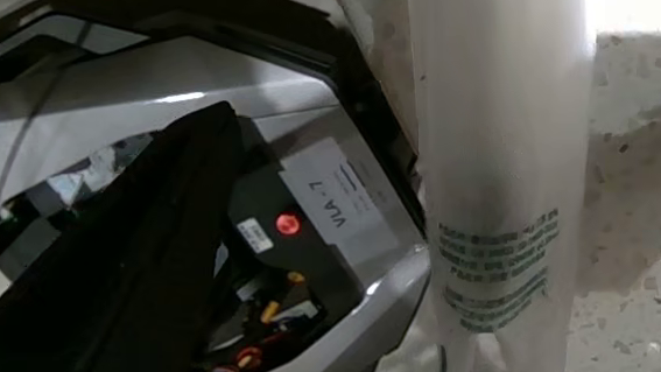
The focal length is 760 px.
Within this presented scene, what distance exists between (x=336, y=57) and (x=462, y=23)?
2.461ft

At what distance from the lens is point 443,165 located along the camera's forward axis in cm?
11.5

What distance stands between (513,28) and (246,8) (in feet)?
2.658

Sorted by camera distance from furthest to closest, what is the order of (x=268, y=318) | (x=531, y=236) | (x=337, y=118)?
(x=268, y=318) → (x=337, y=118) → (x=531, y=236)

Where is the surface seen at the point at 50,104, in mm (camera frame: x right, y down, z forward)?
(-276, -83, 816)

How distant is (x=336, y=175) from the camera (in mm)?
817

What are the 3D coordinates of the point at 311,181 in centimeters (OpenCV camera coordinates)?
(-1.6, -0.5, 82.2)

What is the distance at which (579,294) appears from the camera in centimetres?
14.6

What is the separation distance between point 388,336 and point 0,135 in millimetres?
476

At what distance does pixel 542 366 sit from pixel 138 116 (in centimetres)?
72.0

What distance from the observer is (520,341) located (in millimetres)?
128

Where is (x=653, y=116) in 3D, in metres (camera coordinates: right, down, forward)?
(0.058, -0.013, 0.129)

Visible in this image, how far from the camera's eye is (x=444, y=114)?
11.2 centimetres

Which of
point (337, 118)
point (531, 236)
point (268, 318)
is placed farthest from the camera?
point (268, 318)

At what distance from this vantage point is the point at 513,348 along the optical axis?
128 mm

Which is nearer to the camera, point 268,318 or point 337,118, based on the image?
point 337,118

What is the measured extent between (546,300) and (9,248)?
89.0 centimetres

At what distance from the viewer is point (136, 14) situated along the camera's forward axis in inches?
33.44

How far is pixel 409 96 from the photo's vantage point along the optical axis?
12.9 centimetres

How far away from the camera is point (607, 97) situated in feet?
0.420

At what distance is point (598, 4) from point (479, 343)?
6.0cm
